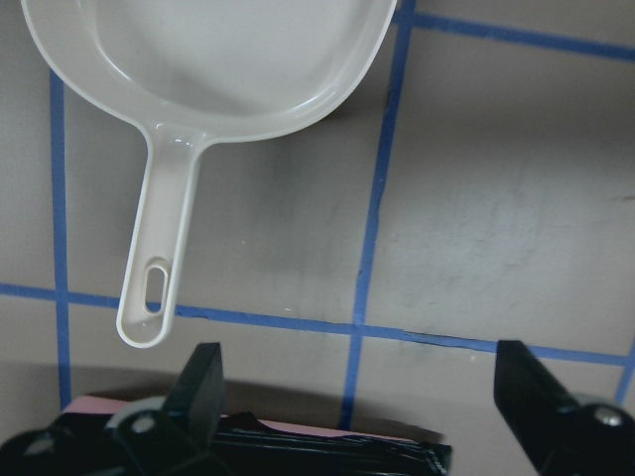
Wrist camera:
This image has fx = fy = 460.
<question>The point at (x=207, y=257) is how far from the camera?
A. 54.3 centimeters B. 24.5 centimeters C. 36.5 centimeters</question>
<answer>C.</answer>
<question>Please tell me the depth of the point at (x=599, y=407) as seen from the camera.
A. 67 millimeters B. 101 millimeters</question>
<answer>B.</answer>
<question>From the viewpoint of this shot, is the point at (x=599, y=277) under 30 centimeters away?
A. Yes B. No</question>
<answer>B.</answer>
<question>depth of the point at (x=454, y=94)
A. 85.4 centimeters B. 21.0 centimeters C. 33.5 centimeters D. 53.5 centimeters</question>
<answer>C.</answer>
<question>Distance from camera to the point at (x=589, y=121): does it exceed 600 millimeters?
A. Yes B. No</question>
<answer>B.</answer>
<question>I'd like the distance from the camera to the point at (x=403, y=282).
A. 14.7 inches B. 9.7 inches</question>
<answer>A.</answer>
